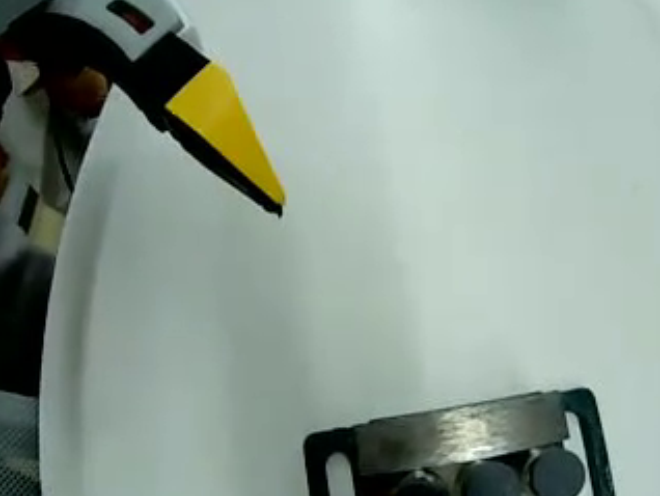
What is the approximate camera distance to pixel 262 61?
32.8cm

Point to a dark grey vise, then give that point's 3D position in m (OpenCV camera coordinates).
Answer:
(438, 445), at (0.037, 0.069, 0.139)

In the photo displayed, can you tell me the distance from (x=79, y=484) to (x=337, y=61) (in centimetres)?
32.8

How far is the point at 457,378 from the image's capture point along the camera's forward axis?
0.624ft

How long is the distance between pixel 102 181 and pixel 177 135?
21.8 centimetres

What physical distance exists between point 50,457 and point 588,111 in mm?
412

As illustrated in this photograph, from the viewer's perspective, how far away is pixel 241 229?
0.252 meters

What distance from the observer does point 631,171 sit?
0.224 metres

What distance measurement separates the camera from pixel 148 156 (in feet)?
0.987

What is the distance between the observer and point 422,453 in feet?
0.456

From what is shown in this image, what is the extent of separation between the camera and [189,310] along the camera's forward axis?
0.768 ft

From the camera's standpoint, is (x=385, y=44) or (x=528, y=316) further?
(x=385, y=44)

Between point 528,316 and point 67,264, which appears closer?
point 528,316

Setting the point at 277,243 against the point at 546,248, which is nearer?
the point at 546,248

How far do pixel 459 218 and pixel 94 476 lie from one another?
25.1cm

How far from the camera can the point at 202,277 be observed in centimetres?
24.2

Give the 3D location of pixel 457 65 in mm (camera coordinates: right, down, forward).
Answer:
(86, -133, 288)

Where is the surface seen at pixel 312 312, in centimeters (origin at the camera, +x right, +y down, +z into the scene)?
(-0.9, 3.2, 22.0)
